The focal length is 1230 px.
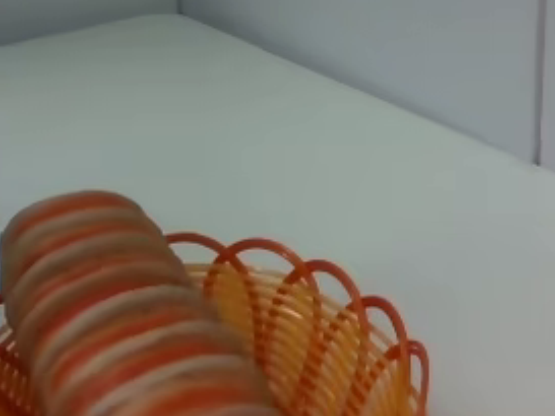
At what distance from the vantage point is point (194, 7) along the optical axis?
0.927 m

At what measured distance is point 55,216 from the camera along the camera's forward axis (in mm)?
408

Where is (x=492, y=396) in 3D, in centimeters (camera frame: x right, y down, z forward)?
(7.4, 6.6, 45.1)

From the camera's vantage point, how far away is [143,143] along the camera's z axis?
68.7 centimetres

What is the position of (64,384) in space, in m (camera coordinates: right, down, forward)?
(-0.063, 0.052, 0.362)

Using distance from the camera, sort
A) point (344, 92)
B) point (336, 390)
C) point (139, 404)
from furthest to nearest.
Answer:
point (344, 92) → point (336, 390) → point (139, 404)

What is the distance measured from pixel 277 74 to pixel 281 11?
5.1cm

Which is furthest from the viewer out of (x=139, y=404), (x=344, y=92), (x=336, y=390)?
(x=344, y=92)

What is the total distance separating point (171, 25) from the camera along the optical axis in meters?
0.908

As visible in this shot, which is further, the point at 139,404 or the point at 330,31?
the point at 330,31

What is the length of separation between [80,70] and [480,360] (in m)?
0.431

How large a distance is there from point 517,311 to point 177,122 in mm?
275

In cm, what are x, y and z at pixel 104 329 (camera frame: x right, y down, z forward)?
(-5.1, 3.7, 36.8)

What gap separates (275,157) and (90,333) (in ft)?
0.996

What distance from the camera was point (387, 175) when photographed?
632 mm

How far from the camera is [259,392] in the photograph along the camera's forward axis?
1.185 feet

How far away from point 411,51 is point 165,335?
0.374m

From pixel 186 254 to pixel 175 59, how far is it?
11.71 inches

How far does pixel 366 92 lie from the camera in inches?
29.50

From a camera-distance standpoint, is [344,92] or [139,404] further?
[344,92]

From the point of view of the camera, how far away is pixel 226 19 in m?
0.886

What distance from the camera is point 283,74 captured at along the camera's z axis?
78.8cm

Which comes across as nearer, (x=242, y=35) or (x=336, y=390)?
(x=336, y=390)
